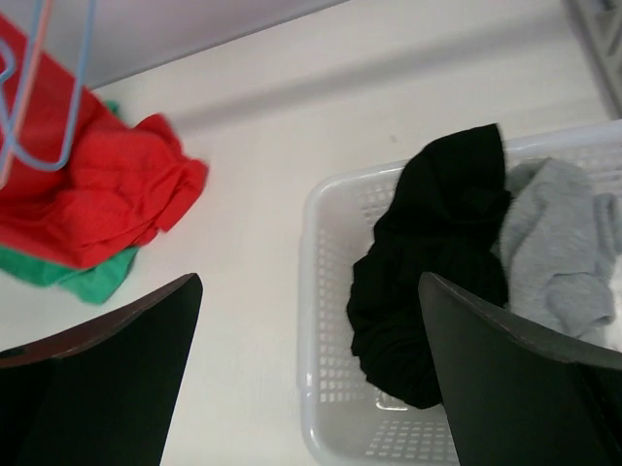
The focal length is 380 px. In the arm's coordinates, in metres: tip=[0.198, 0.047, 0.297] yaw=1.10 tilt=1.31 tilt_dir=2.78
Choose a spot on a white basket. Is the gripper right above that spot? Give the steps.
White basket: at (357, 426)
Where the gripper would land: (394, 345)
Error right in the image ≈ -0.045 m
Error up in the image ≈ -0.066 m
Image right, in the arm's axes = (cos(yaw), sin(yaw)) = (cos(1.10), sin(1.10)) = (0.454, 0.891)
Image up, in the arm's axes = (-sin(yaw), cos(yaw)) = (-0.891, 0.454)
Move = error right × image right + error up × image up = -0.045 × (0.454, 0.891) + (-0.066) × (-0.891, 0.454) = (0.038, -0.070) m
Target = tip + move = (0.198, 0.047) + (0.038, -0.070) = (0.236, -0.023) m
Distance to move = √(0.038² + (-0.070)²) = 0.080 m
Lined up (within 0.02 m)? 0.080 ≥ 0.02, so no
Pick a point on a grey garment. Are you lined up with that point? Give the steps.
Grey garment: at (560, 242)
Where the gripper would land: (394, 345)
Error right in the image ≈ 0.132 m
Error up in the image ≈ 0.065 m
Image right, in the arm's axes = (cos(yaw), sin(yaw)) = (cos(1.10), sin(1.10)) = (0.454, 0.891)
Image up, in the arm's axes = (-sin(yaw), cos(yaw)) = (-0.891, 0.454)
Move = error right × image right + error up × image up = 0.132 × (0.454, 0.891) + 0.065 × (-0.891, 0.454) = (0.002, 0.147) m
Target = tip + move = (0.198, 0.047) + (0.002, 0.147) = (0.200, 0.194) m
Distance to move = √(0.002² + 0.147²) = 0.147 m
Lined up (within 0.02 m)? 0.147 ≥ 0.02, so no
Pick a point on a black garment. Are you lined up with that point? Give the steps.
Black garment: at (439, 225)
Where the gripper would land: (394, 345)
Error right in the image ≈ 0.049 m
Error up in the image ≈ 0.097 m
Image right, in the arm's axes = (cos(yaw), sin(yaw)) = (cos(1.10), sin(1.10)) = (0.454, 0.891)
Image up, in the arm's axes = (-sin(yaw), cos(yaw)) = (-0.891, 0.454)
Move = error right × image right + error up × image up = 0.049 × (0.454, 0.891) + 0.097 × (-0.891, 0.454) = (-0.064, 0.088) m
Target = tip + move = (0.198, 0.047) + (-0.064, 0.088) = (0.134, 0.135) m
Distance to move = √((-0.064)² + 0.088²) = 0.109 m
Lined up (within 0.02 m)? 0.109 ≥ 0.02, so no
